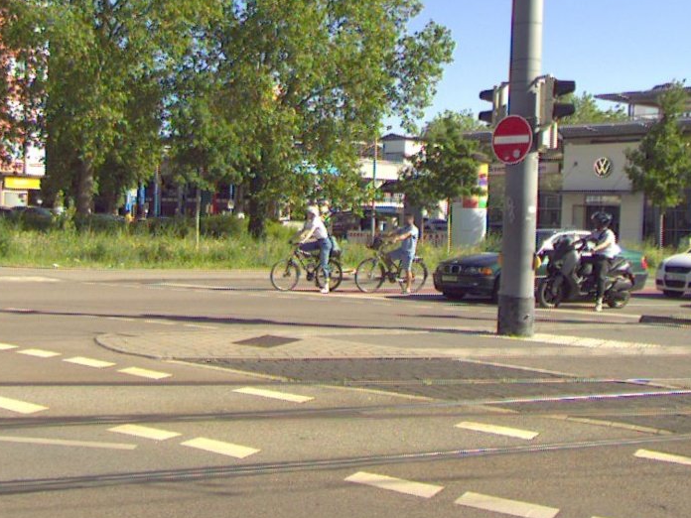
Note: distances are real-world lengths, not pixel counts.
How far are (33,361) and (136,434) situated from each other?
2861mm

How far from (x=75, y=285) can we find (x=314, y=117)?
25953 millimetres

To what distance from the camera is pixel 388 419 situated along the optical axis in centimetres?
782

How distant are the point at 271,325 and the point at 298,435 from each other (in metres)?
6.60

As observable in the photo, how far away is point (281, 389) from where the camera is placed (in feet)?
30.5

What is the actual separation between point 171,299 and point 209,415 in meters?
10.4

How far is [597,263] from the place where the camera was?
18.6m

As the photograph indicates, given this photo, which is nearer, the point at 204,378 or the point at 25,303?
the point at 204,378

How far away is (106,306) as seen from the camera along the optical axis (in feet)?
51.6

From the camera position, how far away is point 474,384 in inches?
377

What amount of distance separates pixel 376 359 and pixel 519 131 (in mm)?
3875

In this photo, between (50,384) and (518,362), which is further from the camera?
(518,362)

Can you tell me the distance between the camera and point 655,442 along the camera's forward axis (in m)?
7.69

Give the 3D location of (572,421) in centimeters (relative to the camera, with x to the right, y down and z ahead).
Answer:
(174, 123, 816)

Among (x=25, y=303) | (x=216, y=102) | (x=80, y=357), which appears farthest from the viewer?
(x=216, y=102)

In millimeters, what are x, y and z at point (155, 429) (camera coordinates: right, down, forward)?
(-1380, 1186, 6984)

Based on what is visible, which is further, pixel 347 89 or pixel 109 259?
pixel 347 89

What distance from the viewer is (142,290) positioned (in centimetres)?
2003

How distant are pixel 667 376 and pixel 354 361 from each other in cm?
328

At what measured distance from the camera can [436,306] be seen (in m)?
17.8

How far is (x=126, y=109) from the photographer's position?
43340 mm

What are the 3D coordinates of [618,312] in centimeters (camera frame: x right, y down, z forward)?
(456, 87, 1779)

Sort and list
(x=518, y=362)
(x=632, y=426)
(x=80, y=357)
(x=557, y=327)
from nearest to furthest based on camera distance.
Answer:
(x=632, y=426), (x=80, y=357), (x=518, y=362), (x=557, y=327)
